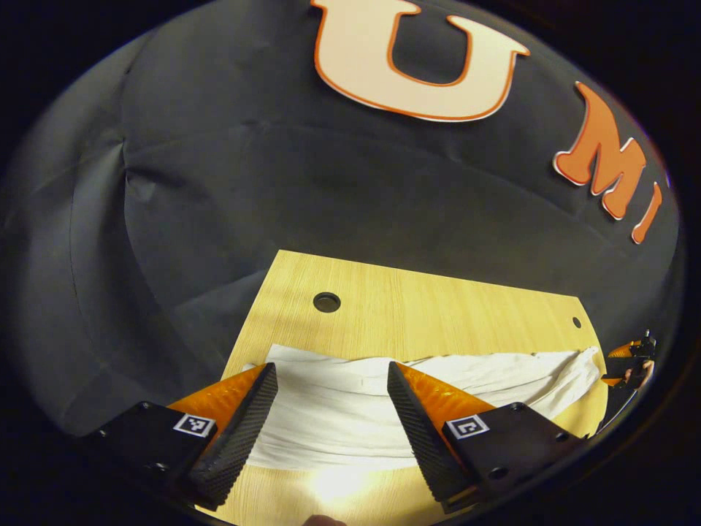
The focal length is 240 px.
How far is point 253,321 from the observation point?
39.1cm

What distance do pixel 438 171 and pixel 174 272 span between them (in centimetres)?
53.7

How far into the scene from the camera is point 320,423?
0.859 feet

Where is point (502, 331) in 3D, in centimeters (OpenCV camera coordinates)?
(37.5, 18.6, 45.8)

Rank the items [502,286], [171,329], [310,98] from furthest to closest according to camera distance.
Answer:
[502,286]
[171,329]
[310,98]

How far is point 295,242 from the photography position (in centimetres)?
51.4

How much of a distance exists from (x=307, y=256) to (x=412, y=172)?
338 millimetres

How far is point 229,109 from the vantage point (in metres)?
0.236

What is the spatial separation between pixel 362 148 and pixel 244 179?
20.8 cm

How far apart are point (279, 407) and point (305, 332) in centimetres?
16.3

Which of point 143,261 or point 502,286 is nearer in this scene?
point 143,261

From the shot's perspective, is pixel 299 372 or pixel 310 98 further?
pixel 299 372

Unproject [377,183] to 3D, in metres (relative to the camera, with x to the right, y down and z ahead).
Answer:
(0.048, -0.152, 0.371)

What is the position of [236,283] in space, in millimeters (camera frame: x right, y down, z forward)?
(-277, 56, 516)

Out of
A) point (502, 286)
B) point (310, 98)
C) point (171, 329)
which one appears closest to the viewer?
point (310, 98)

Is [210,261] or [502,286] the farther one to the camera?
[502,286]

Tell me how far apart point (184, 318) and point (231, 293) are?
0.462 feet

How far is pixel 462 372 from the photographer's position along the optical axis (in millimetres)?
356

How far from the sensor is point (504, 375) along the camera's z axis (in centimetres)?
35.4

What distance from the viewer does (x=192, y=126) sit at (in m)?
0.231

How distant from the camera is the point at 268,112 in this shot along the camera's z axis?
0.843 ft

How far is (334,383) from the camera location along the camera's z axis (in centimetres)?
32.0

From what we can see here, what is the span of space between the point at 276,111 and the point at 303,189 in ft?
0.546
